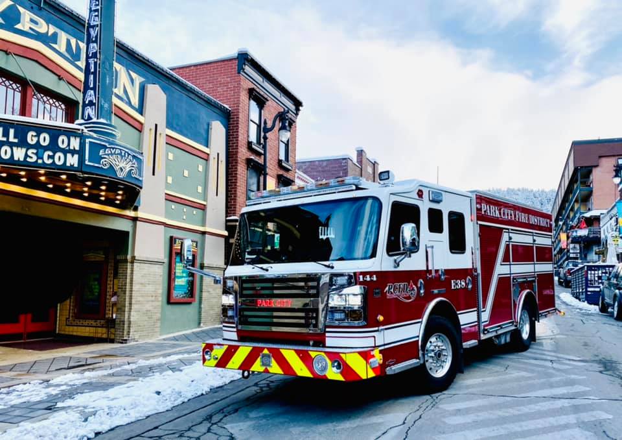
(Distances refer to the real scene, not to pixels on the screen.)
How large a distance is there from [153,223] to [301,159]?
890 inches

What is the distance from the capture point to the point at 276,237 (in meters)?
6.40

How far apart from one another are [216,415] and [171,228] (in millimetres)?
8745

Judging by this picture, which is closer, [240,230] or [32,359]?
[240,230]

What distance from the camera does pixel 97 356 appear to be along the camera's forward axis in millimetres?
10258

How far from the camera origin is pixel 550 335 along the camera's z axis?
40.3 feet

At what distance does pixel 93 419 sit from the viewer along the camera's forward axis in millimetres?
5613

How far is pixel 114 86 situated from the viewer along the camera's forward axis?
11.9 meters

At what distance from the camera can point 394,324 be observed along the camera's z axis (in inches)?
227

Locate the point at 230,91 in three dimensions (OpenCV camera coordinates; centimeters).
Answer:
(-279, -446, 1739)

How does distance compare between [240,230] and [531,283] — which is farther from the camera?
[531,283]

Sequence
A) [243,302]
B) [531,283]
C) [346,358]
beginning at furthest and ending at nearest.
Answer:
1. [531,283]
2. [243,302]
3. [346,358]

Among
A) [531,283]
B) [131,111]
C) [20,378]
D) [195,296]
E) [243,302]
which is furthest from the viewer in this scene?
[195,296]

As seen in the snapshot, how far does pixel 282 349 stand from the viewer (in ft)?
18.2

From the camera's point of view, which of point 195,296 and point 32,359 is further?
point 195,296

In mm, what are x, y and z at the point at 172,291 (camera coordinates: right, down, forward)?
(-3826, 1980, 13789)

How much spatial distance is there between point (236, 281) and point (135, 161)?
15.1 feet

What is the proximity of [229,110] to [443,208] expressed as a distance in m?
11.7

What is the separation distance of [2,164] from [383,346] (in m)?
6.50

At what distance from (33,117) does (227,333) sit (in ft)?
22.9

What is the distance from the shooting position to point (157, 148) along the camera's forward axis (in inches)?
530

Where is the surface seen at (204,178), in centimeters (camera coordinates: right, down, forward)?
(-336, -132, 1573)

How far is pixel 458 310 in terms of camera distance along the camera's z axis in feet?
23.2
